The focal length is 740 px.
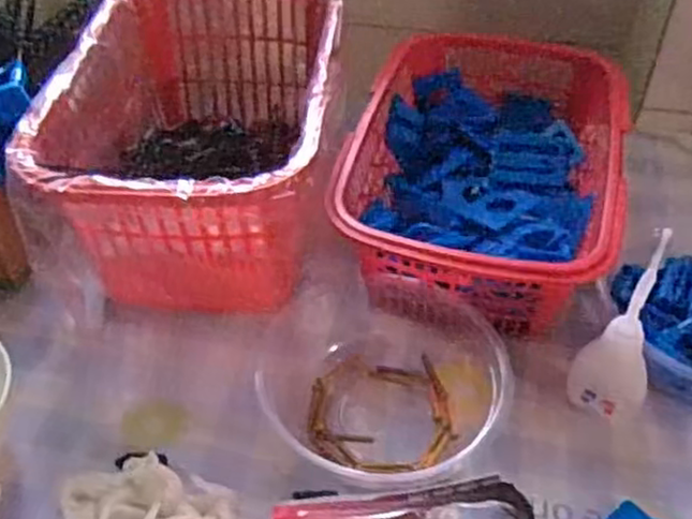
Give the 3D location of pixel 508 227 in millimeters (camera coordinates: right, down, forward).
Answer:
(93, -19, 431)

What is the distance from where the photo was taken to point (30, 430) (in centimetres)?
36.9

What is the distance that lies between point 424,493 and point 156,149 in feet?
0.888

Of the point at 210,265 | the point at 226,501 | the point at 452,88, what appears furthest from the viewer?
the point at 452,88

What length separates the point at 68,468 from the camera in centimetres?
35.5

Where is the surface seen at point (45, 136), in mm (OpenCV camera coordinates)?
(-155, -63, 376)

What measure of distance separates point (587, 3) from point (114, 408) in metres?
0.458

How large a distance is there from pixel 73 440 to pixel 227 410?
0.252 feet

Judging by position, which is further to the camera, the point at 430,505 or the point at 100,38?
the point at 100,38

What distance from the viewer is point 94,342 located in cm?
41.1

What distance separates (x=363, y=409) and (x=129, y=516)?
12.0cm

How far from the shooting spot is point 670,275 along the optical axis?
1.351 feet

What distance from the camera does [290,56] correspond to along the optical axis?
1.690ft

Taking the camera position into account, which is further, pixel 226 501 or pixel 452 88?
pixel 452 88

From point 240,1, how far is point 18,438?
0.308 m

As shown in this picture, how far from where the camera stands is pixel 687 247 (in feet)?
1.545

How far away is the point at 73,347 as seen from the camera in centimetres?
40.9

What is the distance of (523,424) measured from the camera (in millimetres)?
382

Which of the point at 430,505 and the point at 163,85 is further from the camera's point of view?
the point at 163,85

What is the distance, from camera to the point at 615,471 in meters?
0.362

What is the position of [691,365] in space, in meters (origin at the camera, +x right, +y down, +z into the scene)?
(0.174, 0.053, 0.383)

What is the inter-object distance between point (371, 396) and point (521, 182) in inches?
6.89

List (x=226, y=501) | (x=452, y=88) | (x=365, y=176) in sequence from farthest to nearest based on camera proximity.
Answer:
(x=452, y=88) > (x=365, y=176) > (x=226, y=501)
